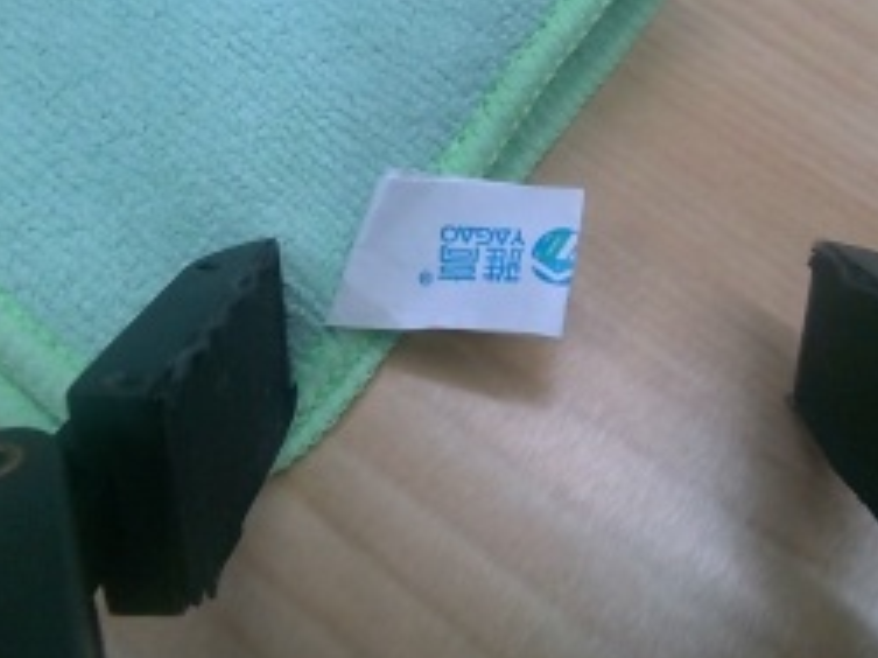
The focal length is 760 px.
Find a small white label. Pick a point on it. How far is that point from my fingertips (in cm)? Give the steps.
Where the fingertips would meet: pixel (538, 292), depth ≈ 11.2 cm
Small white label: pixel (459, 264), depth ≈ 10.4 cm
Forward = object depth - fingertip depth = 10.4 - 11.2 = -0.8 cm
Right of the fingertips ≈ -1.1 cm
Down from the fingertips ≈ -0.4 cm
Straight-line distance = √(forward² + right² + down²) = √((-0.8)² + (-1.1)² + (-0.4)²) = 1.4 cm
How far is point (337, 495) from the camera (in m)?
0.099
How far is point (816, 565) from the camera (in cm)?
9.4
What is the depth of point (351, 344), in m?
0.107
